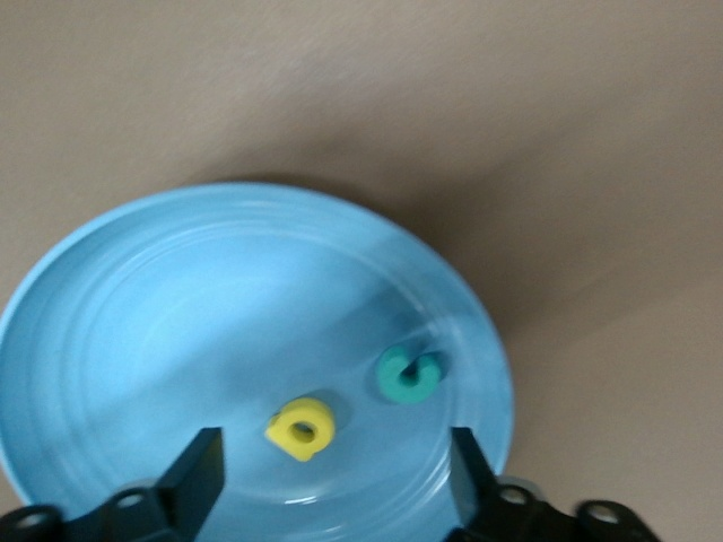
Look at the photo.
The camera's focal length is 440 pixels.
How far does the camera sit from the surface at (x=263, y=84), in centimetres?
approximately 15.0 centimeters
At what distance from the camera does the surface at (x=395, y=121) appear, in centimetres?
approximately 15.6 centimeters
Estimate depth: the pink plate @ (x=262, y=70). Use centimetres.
not in this picture
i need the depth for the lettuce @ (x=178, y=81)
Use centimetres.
lettuce not found
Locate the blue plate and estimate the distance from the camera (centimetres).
(x=171, y=306), 17.1 centimeters
